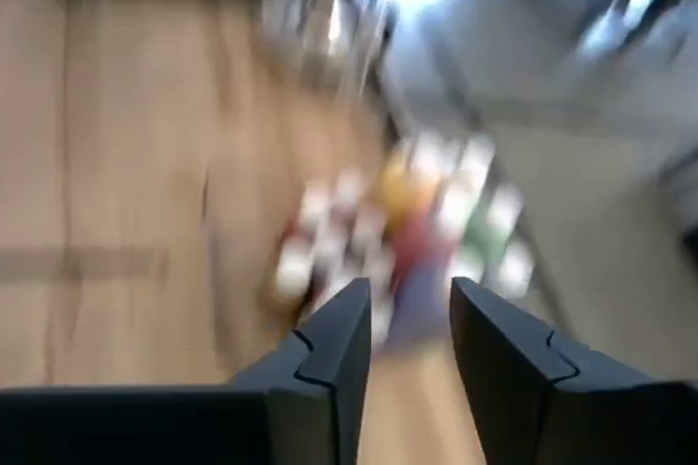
What forward advance puts the fingertips level with the bottles seen at 408,231? No need to be exact. -> 22 cm
